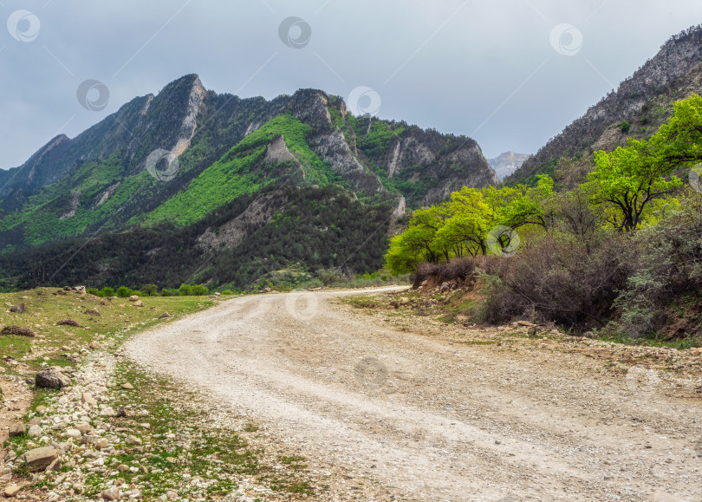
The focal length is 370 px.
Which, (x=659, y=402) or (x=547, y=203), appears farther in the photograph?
(x=547, y=203)

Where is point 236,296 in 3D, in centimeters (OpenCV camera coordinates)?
(-1100, 432, 3547)

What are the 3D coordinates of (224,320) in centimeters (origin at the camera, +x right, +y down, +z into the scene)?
(-662, 361, 1930)

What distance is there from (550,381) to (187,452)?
7.02 meters

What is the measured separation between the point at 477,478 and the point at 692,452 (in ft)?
9.01

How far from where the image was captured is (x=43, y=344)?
34.8 feet

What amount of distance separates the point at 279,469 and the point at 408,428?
7.37 ft

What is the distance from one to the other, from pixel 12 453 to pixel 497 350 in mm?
10849

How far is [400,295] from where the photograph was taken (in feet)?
93.1

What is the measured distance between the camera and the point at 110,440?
17.2 ft

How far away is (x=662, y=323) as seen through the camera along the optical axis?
35.0 ft

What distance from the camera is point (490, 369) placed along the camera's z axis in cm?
912

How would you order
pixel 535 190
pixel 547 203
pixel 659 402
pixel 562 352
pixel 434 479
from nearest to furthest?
1. pixel 434 479
2. pixel 659 402
3. pixel 562 352
4. pixel 547 203
5. pixel 535 190

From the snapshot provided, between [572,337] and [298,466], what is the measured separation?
1031 centimetres

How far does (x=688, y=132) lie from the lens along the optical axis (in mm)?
18375

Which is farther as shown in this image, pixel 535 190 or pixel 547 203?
pixel 535 190

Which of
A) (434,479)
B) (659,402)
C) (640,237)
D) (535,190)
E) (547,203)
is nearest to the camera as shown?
(434,479)

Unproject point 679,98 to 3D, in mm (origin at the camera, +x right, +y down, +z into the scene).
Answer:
(60874, -28306, 68688)

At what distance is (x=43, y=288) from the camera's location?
844 inches

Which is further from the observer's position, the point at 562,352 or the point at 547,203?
the point at 547,203

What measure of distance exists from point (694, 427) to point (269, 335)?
12945mm

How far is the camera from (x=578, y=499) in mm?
3758

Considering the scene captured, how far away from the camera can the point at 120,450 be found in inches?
194
